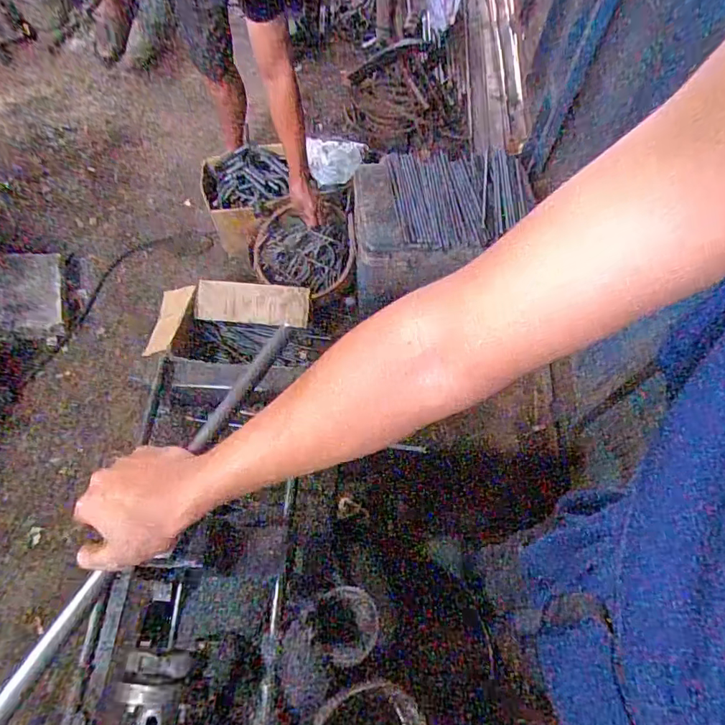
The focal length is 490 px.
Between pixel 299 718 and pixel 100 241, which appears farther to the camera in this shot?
pixel 100 241

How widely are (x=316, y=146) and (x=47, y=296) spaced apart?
3.257ft

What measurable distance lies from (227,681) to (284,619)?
8.2 centimetres

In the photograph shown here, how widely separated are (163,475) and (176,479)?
14mm

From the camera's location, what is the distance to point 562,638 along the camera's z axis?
539mm

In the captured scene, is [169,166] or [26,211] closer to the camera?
[26,211]

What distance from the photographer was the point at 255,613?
56.4 centimetres

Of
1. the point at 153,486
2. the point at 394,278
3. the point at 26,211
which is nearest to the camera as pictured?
the point at 153,486

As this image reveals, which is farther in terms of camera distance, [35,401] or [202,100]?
[202,100]

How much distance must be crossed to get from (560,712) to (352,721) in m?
0.224

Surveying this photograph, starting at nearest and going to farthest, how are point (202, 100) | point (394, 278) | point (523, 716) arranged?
point (523, 716), point (394, 278), point (202, 100)

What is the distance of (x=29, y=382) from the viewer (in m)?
1.469

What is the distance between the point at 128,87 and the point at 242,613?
213.5 cm

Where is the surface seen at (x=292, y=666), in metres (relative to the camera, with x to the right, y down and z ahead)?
(-0.078, 0.341, 0.553)

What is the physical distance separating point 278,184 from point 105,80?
1.086 meters

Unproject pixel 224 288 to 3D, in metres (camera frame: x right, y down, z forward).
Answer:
(-0.399, -0.214, 1.424)

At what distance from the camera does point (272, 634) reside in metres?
0.561

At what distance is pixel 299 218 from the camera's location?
1.469 m

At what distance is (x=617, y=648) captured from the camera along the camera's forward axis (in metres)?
0.513

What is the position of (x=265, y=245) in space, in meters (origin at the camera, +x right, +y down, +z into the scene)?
(-0.299, -0.363, 1.525)

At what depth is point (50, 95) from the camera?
7.282 ft

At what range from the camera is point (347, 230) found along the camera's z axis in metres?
1.416

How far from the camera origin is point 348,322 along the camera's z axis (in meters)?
1.522
